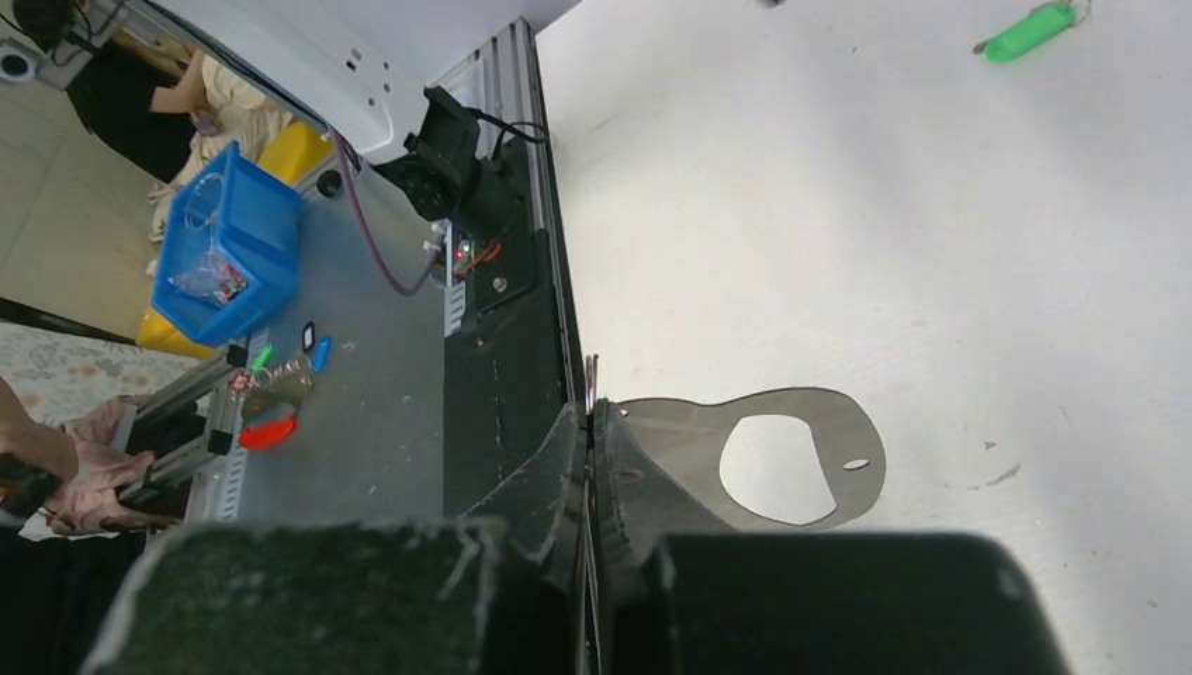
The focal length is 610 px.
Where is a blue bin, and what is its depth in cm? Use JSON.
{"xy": [234, 214], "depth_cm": 76.7}
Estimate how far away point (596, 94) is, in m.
0.60
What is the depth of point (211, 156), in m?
2.13
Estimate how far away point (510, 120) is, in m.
0.67
